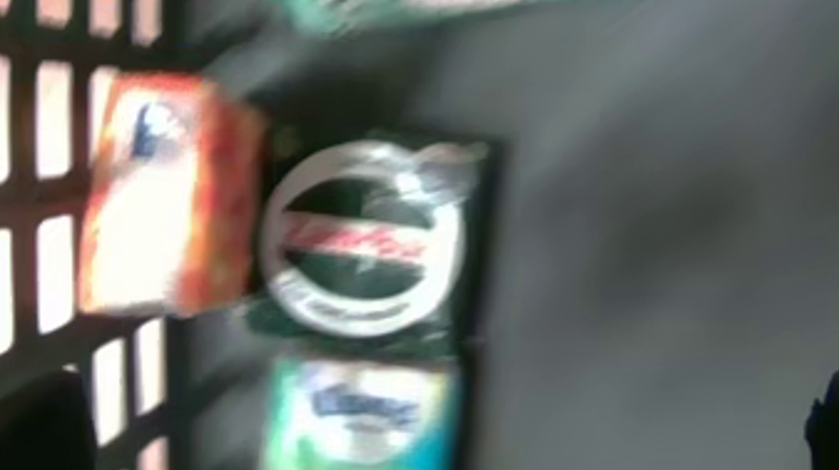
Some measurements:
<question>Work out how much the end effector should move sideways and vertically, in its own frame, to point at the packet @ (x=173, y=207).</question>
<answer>60 millimetres left and 21 millimetres down</answer>
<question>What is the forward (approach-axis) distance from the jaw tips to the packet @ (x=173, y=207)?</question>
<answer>82 millimetres</answer>
